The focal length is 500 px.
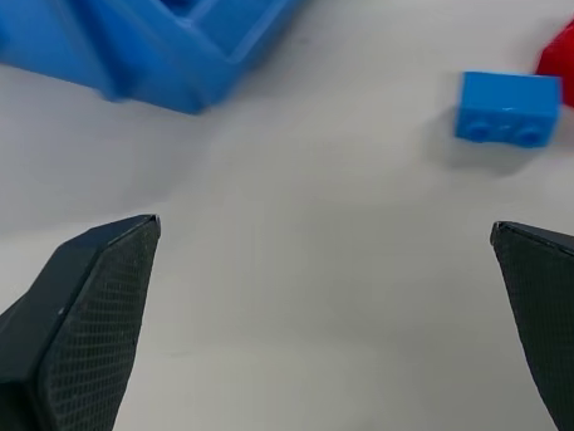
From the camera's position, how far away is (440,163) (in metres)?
0.168

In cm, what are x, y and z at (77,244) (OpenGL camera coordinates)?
(-3.3, -0.5, -7.8)

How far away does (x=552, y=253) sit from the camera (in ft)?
0.266

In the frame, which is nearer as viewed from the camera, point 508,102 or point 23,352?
point 23,352

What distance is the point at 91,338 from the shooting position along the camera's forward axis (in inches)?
2.72

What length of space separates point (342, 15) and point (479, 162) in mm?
102

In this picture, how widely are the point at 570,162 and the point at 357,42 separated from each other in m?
0.099

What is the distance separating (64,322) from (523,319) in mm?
77

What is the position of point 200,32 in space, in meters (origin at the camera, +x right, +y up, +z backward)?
(-0.030, 0.064, -0.170)

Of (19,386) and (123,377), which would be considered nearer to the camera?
(19,386)

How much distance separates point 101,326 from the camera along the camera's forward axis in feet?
0.237

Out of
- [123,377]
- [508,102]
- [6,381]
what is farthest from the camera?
[508,102]

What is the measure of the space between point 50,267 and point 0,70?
223 mm

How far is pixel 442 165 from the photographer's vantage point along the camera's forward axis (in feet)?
0.549

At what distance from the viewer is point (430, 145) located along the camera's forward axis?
0.568ft

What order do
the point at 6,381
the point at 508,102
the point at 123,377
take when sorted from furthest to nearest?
1. the point at 508,102
2. the point at 123,377
3. the point at 6,381

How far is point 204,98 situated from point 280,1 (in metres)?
0.055

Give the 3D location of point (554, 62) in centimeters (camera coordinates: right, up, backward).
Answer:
(9.6, 5.5, -17.4)

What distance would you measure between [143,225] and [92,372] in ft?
0.105

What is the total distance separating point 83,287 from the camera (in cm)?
6.8

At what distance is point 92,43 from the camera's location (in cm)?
18.8

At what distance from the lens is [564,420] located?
7.6cm

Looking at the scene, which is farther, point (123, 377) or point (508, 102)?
point (508, 102)
